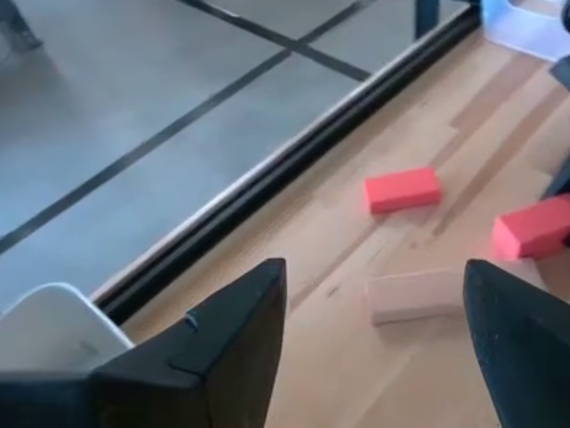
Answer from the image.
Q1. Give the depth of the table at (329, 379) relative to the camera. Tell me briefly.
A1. It's roughly 31.3 cm from the lens.

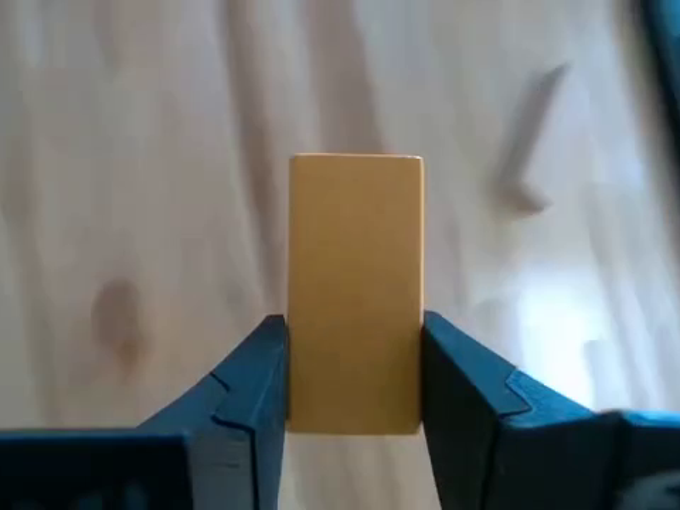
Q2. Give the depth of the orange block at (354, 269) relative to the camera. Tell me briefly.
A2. It's roughly 9.8 cm from the lens.

